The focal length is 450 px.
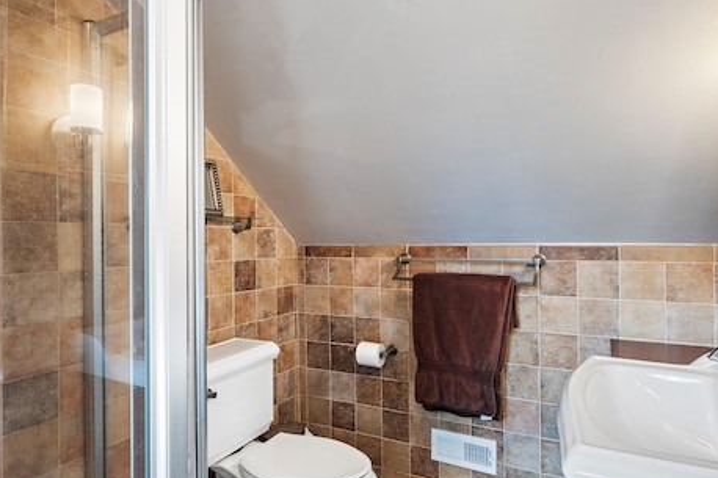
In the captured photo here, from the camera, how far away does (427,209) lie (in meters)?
1.94

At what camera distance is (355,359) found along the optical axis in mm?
2304

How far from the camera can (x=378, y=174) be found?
187cm

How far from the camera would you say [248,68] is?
159 cm

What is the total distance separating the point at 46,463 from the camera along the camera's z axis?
1.19 m

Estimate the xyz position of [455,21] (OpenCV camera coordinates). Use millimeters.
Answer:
(279, -627, 1263)

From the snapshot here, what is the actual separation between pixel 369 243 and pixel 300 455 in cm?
100

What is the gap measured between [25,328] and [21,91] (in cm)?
59

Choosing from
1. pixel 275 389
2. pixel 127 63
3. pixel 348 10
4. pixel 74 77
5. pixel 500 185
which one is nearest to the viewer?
pixel 127 63

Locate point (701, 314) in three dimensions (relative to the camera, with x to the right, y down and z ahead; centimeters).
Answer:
(129, 28, 165)

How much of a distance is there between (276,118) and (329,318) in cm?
110

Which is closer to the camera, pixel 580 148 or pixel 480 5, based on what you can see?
pixel 480 5

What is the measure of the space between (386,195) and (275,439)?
1.11 meters

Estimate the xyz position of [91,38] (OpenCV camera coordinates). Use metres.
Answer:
(-0.58, -0.44, 0.99)

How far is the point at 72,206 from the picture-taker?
3.52 ft

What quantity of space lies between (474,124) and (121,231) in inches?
45.8

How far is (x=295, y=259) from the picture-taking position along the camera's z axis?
2.44 meters

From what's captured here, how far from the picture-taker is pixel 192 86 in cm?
74

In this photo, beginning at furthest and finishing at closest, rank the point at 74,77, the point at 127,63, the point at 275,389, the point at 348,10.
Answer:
1. the point at 275,389
2. the point at 348,10
3. the point at 74,77
4. the point at 127,63

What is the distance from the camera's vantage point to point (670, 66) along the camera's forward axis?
1216mm

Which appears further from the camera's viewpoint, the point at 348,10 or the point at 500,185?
the point at 500,185

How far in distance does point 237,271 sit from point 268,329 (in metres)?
0.37

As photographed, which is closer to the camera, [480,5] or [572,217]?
[480,5]
